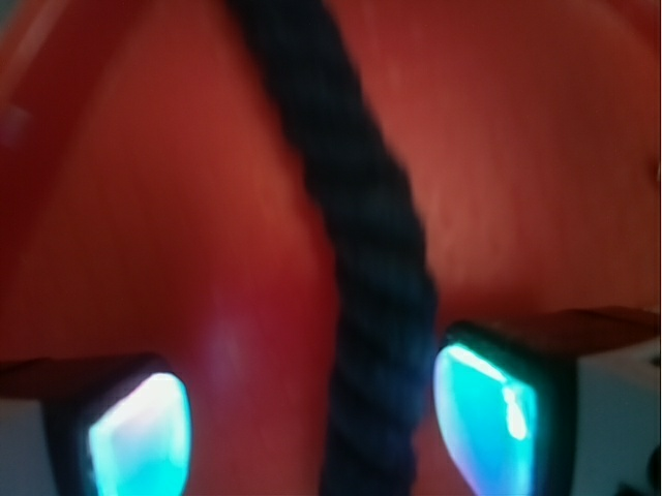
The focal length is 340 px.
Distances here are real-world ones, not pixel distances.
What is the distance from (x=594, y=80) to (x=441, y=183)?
45 mm

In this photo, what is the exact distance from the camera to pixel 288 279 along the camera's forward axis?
0.233 feet

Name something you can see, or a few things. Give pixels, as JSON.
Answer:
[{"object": "blue rope", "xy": [352, 259]}]

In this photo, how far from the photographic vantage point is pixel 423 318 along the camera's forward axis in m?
0.068

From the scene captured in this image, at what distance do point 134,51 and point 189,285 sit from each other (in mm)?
52

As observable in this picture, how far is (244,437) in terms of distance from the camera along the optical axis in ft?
0.233

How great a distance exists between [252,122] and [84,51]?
0.037 metres

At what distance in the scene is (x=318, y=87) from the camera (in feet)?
0.224

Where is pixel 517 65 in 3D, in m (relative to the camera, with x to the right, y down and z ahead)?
(0.045, -0.041, 0.071)

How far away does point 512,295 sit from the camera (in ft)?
0.235

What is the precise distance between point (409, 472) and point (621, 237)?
7.1 centimetres

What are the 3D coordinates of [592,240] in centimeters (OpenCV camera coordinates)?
(6.2, -0.3, 7.2)

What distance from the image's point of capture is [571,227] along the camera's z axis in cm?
7.1

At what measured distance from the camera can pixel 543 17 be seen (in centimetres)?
7.1

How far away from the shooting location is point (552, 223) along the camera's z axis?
0.234 ft
